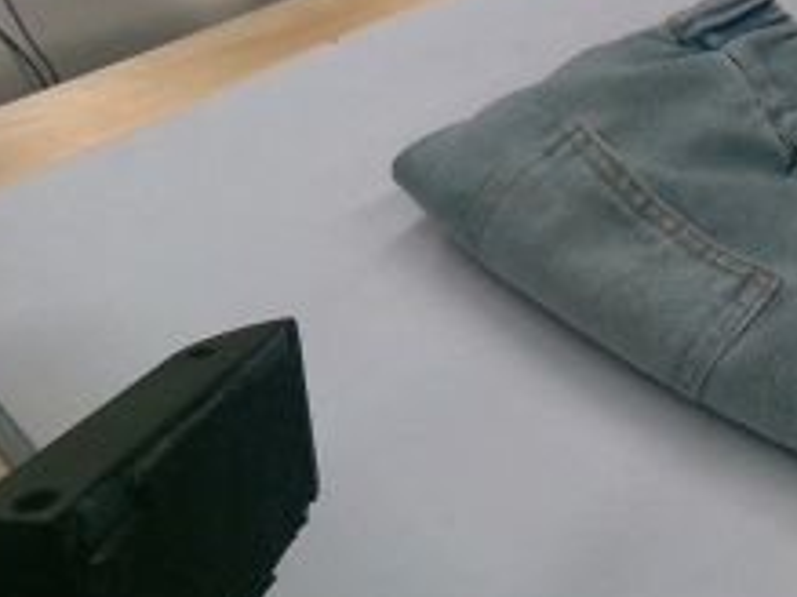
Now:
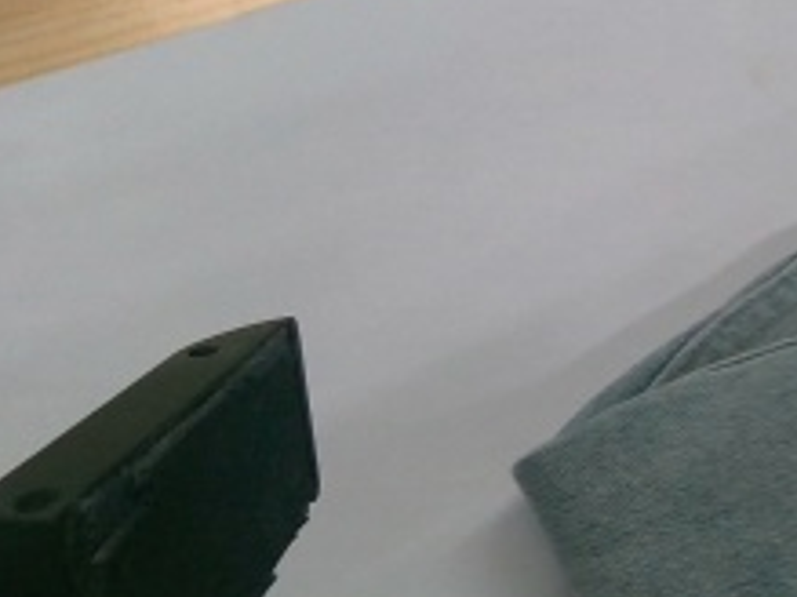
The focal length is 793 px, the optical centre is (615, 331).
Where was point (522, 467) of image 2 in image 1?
[396, 168]
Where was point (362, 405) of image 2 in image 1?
[326, 210]
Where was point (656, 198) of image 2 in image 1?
[473, 109]
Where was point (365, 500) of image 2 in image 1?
[334, 241]
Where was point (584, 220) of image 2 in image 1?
[433, 124]
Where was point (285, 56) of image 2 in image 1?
[259, 95]
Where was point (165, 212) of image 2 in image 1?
[210, 162]
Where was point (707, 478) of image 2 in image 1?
[473, 133]
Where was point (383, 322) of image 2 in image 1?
[332, 179]
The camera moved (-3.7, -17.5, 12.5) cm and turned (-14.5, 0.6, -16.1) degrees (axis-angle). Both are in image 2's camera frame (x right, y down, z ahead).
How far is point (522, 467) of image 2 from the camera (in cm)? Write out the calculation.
Match in image 1: (396, 168)
Lens distortion: small
Without the rotation = (396, 168) rotated by (14.5, -0.6, 16.1) degrees = (454, -120)
Shift in y = -120 − 467 = -587 px
Pixels from centre = -120 − 331 = -451 px
Depth = (focal length × move down − pixels from centre × move ahead) / shift = (793 × (-17.5) − (-451) × 12.5) / (-587) = (-13877.5 − (-5637.5)) / (-587) = -8240 / (-587) = 14.0 cm
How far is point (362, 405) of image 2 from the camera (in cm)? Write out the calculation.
Match in image 1: (326, 210)
Lens distortion: small
Without the rotation = (326, 210) rotated by (14.5, -0.6, 16.1) degrees = (369, -94)
Shift in y = -94 − 405 = -499 px
Pixels from centre = -94 − 331 = -425 px
Depth = (focal length × move down − pixels from centre × move ahead) / shift = (793 × (-17.5) − (-425) × 12.5) / (-499) = (-13877.5 − (-5312.5)) / (-499) = -8565 / (-499) = 17.2 cm
